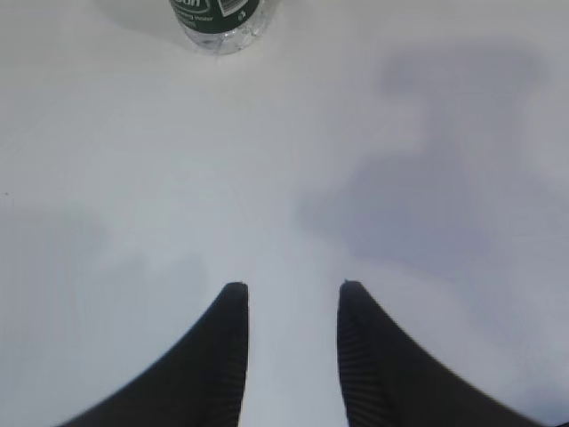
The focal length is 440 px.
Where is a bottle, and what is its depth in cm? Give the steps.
Location: (222, 27)
Edges: (182, 27), (265, 27)
Span in the image = 265 − 182 = 83 px
True span ≈ 5.6 cm
Distance from the camera = focal length × true span ÷ span in the image = 440 × 5.6 ÷ 83 = 29.7 cm
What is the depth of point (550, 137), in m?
0.268
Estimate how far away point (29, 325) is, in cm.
27.1
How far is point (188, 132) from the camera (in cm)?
29.3
